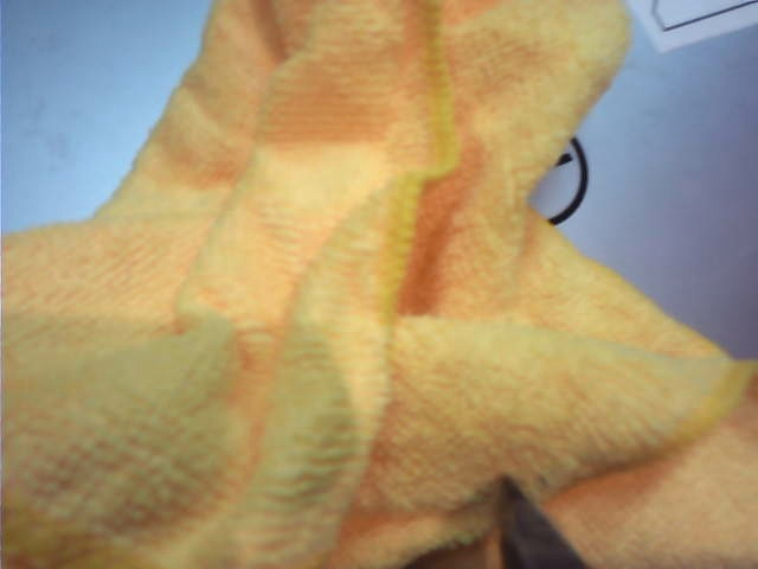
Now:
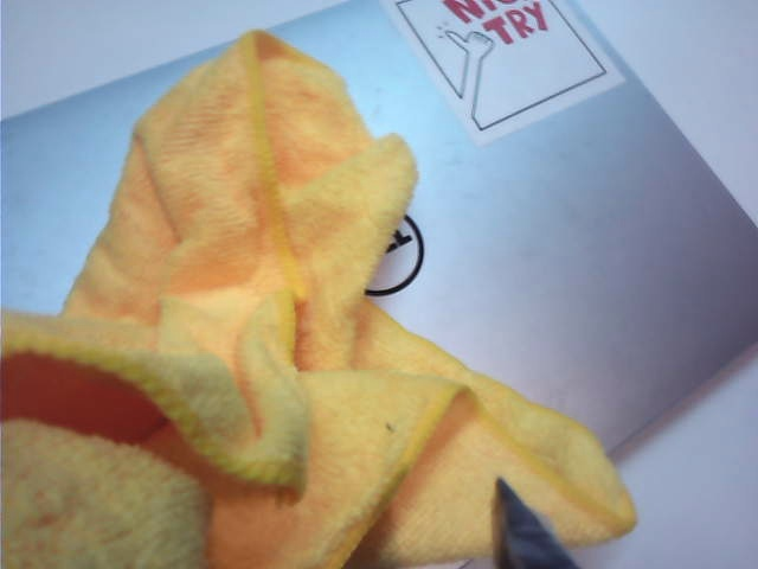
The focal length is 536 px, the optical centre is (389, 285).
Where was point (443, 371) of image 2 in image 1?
[623, 339]
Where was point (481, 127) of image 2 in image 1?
[665, 26]
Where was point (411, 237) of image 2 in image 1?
[572, 158]
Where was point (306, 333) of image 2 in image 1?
[447, 259]
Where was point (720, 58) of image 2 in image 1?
out of view
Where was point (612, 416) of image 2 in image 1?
out of view
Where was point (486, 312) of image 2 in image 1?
[669, 267]
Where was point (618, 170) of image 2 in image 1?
out of view
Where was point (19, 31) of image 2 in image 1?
out of view
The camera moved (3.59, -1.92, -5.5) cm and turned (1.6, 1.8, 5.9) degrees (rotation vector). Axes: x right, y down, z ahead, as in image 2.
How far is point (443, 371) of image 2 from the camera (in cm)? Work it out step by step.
Match in image 1: (623, 339)
Lens distortion: small
Corrected for the turn = (623, 339) rotated by (-1.6, -1.8, -5.9) degrees = (609, 330)
Shift in x = 609 - 443 = 166 px
Pixels from centre = 609 - 389 = 220 px
Depth = (focal length * move right - pixels from centre * move ahead) / shift = (536 * 3.59 - 220 * (-5.5)) / 166 = (1924.24 - (-1210)) / 166 = 3134.24 / 166 = 18.9 cm
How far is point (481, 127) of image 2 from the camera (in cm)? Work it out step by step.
Match in image 1: (665, 26)
Lens distortion: small
Corrected for the turn = (665, 26) rotated by (-1.6, -1.8, -5.9) degrees = (614, 23)
Shift in x = 614 - 481 = 133 px
Pixels from centre = 614 - 389 = 225 px
Depth = (focal length * move right - pixels from centre * move ahead) / shift = (536 * 3.59 - 225 * (-5.5)) / 133 = (1924.24 - (-1237.5)) / 133 = 3161.74 / 133 = 23.8 cm
